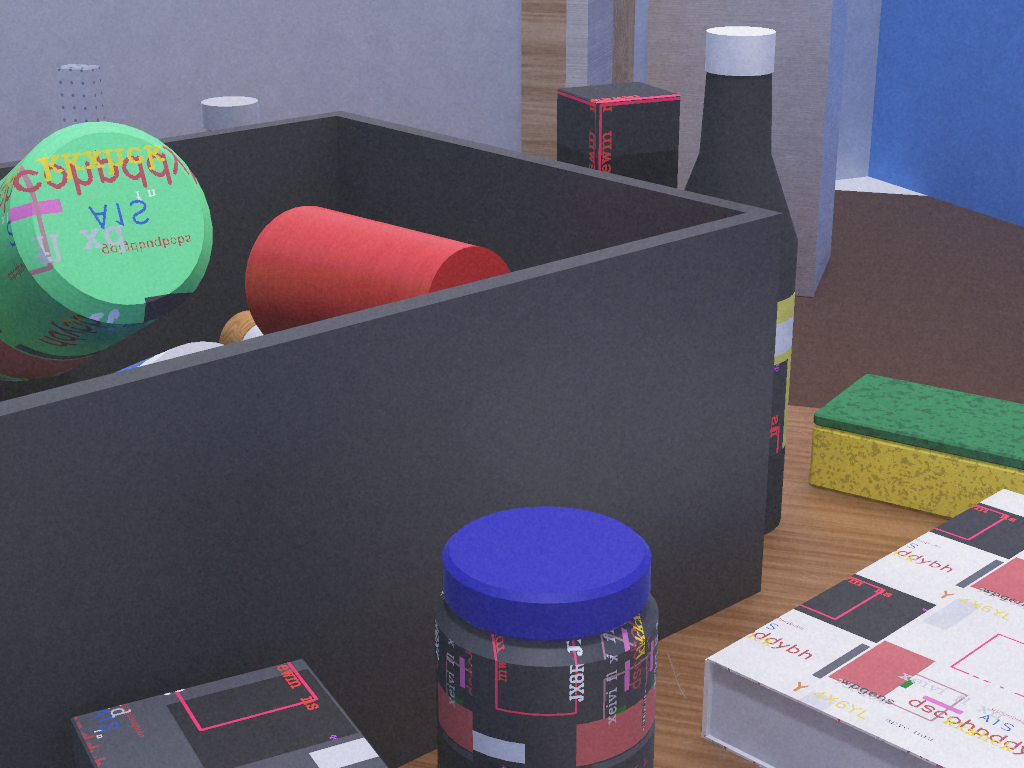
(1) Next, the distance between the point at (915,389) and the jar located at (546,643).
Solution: 0.436 m
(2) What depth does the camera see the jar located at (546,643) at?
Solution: 0.435 m
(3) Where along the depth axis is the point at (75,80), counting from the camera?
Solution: 3.572 m
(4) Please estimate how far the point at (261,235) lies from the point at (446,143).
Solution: 0.130 m
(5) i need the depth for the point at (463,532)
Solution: 0.466 m
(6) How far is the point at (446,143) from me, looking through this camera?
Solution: 0.769 m
